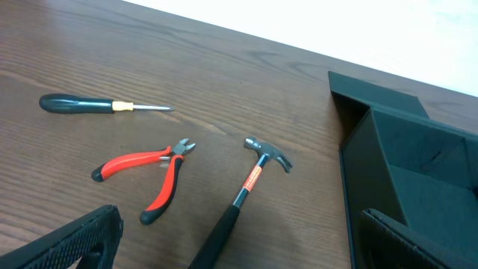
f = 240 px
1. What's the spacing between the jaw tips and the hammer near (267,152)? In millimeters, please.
About 209 mm from the hammer near (267,152).
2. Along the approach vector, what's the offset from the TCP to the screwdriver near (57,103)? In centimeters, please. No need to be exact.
19 cm ahead.
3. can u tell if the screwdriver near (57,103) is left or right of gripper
I'm going with left.
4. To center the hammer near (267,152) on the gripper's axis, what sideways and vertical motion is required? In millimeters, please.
Move the gripper 33 mm right and 80 mm down.
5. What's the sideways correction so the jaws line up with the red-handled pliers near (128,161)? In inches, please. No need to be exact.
5 in left.
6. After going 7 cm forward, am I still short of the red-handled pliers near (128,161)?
yep
